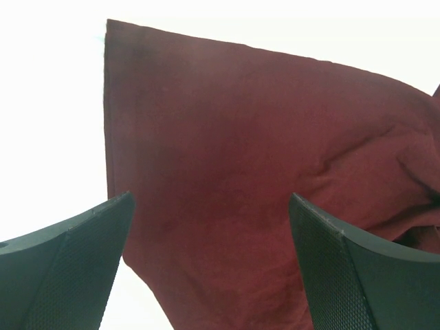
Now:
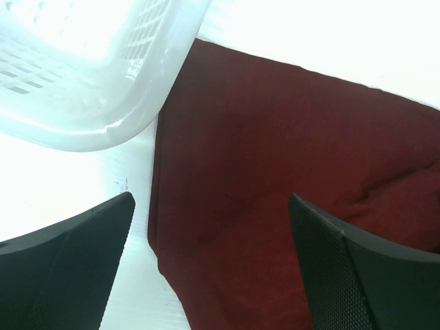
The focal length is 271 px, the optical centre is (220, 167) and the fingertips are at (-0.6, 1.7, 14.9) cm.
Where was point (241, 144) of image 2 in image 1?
[194, 127]
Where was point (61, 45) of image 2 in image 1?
out of view
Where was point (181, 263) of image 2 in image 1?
[146, 252]
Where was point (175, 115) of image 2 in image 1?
[120, 103]
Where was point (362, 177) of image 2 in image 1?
[321, 149]
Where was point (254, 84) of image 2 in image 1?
[198, 65]
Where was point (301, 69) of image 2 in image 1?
[246, 46]
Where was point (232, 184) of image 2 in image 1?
[190, 168]
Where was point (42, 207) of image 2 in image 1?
out of view
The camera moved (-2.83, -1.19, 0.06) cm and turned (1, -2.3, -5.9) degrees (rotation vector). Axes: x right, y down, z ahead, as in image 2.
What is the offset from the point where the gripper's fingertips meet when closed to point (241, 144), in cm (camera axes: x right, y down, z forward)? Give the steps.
Match in image 1: (194, 127)
Lens distortion: small
With the camera's turn undone = (194, 127) rotated by (-1, 2.3, 5.9) degrees = (209, 130)
Disparity in x = 209 − 241 = -32 px
Pixels from centre = 209 − 220 = -11 px
Depth = (focal length × move right − pixels from centre × move ahead) / disparity = (271 × (-2.83) − (-11) × 0.06) / (-32) = (-766.93 − (-0.66)) / (-32) = -766.27 / (-32) = 23.9 cm
Right of the camera = (x − centre x) × depth / focal length = (241 − 220) × 23.9 / 271 = 1.9 cm
Down from the camera = (y − centre y) × depth / focal length = (144 − 167) × 23.9 / 271 = -2.0 cm
From the fingertips = (right, down, depth) − fingertips = (1.9, -2.0, 23.9) − (-0.6, 1.7, 14.9) = (2.5, -3.7, 9.0) cm
If I closed now, would that point be between the fingertips? no
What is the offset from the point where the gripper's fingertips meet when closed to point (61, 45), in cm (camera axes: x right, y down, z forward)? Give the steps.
Match in image 1: out of view, so can't triangulate
Depth ≈ 18.3 cm
Right of the camera ≈ -10.9 cm
Down from the camera ≈ -8.3 cm
From the fingertips = (right, down, depth) − fingertips = (-10.9, -8.3, 18.3) − (-0.6, 1.7, 14.9) = (-10.3, -10.0, 3.4) cm
If I closed now, would that point be between the fingertips? no
